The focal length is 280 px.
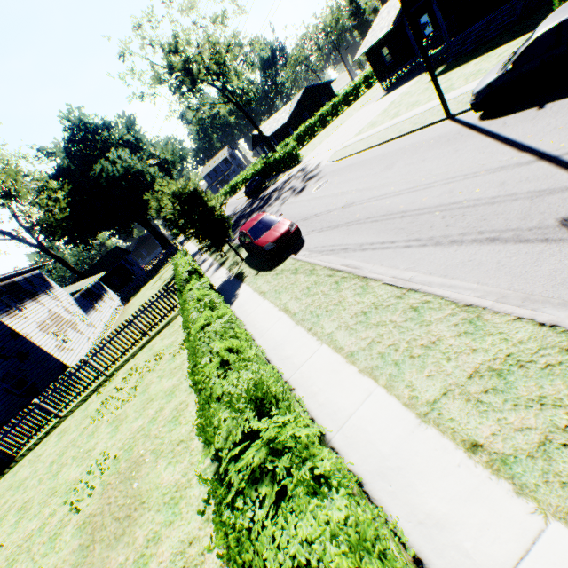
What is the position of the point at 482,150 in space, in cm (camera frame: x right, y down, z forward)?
(572, -385, 819)

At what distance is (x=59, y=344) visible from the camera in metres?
19.6

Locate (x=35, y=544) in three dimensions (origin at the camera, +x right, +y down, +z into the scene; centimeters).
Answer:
(-664, 697, 760)

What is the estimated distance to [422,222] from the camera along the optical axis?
7398 millimetres

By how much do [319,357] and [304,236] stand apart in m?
7.46

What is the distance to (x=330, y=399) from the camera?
4895 mm

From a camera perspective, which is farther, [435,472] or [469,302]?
[469,302]

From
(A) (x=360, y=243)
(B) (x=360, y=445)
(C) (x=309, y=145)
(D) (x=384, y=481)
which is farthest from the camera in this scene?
(C) (x=309, y=145)

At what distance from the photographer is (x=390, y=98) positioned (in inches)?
1026

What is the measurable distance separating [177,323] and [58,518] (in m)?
8.30

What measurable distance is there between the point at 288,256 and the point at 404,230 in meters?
4.87

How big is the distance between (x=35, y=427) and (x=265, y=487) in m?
19.2

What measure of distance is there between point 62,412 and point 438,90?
2408cm

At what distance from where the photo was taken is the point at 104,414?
38.3 ft

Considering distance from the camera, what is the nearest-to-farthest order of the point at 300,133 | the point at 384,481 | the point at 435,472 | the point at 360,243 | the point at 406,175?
the point at 435,472
the point at 384,481
the point at 360,243
the point at 406,175
the point at 300,133

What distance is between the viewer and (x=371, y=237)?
336 inches

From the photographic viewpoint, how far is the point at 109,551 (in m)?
5.68

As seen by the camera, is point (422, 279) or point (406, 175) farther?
point (406, 175)

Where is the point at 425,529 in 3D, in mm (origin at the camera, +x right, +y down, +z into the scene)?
(1456, 2525, 2922)

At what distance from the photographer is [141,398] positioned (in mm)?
10492

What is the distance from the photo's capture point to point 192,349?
6.22m

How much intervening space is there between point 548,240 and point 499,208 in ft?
5.20

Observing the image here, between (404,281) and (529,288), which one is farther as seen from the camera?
(404,281)
